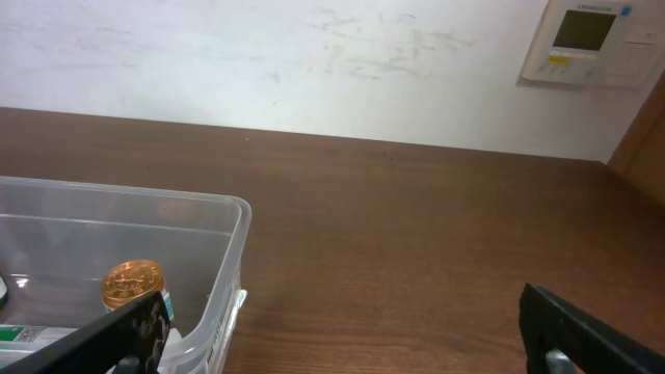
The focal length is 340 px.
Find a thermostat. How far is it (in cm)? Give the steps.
Position in the image: (583, 29)
Edges: (537, 36), (620, 44)
Apparent size = sqrt((620 - 537)^2 + (44 - 36)^2) = 83 px
True size: about 13.7 cm
Depth = focal length * true size / apparent size = 340 * 13.7 / 83 = 56.1 cm
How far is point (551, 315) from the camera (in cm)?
7.5
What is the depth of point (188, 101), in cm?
59.0
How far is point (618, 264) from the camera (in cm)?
39.9
